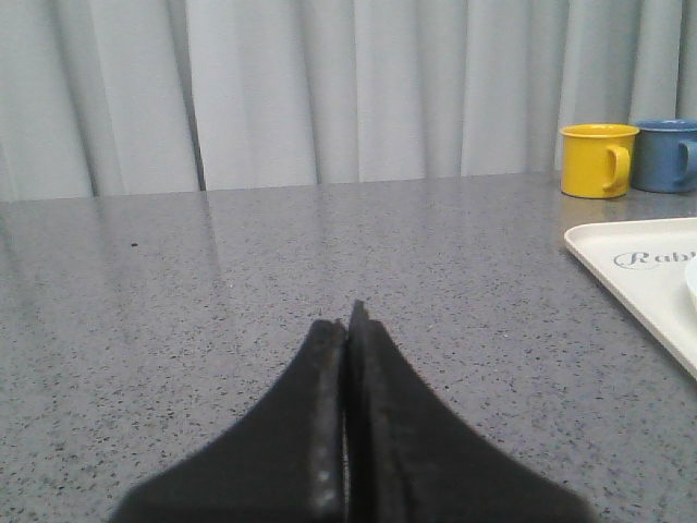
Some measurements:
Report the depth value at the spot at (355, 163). 71.5 cm
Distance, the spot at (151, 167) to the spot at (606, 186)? 55.0 cm
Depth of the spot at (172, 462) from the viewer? 23.8 cm
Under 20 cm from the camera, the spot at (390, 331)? nope
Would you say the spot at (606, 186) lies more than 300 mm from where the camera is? yep
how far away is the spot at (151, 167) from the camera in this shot 70.8 cm
